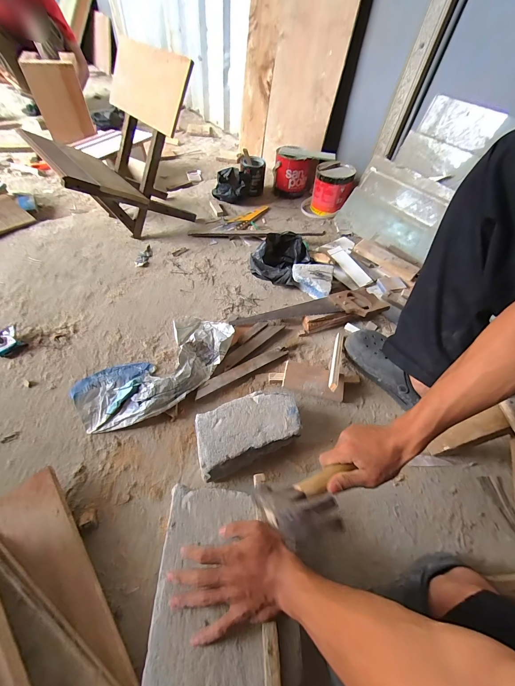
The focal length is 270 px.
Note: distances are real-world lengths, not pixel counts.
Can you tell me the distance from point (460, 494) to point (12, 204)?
1.525 m

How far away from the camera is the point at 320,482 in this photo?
35.3 centimetres

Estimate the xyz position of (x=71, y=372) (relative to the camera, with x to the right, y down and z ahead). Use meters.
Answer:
(-0.433, 0.070, 0.620)

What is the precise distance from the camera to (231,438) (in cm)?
49.5

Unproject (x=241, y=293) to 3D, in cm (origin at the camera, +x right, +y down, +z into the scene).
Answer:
(-5.0, -15.5, 82.5)

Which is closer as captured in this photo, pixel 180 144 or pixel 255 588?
pixel 255 588

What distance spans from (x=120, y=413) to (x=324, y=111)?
138.9 cm

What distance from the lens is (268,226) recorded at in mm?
1055

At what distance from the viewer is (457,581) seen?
1.215 ft

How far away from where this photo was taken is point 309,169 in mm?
1140

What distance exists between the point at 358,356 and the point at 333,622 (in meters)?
0.504

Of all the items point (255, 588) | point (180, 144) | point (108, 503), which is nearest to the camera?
point (255, 588)

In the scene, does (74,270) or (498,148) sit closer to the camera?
(498,148)

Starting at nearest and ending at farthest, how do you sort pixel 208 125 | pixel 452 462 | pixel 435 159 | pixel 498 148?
pixel 498 148
pixel 452 462
pixel 435 159
pixel 208 125

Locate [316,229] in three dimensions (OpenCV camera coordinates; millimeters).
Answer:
(234, -453, 1060)

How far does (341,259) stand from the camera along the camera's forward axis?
925 millimetres

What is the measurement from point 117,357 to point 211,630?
0.538 meters

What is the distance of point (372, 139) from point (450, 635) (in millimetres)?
1663

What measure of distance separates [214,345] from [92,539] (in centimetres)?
42.7

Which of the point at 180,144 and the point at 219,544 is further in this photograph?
the point at 180,144

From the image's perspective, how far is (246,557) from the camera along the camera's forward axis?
0.358m

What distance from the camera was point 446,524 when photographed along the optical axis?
0.497 m

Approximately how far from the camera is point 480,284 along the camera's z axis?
0.431 metres
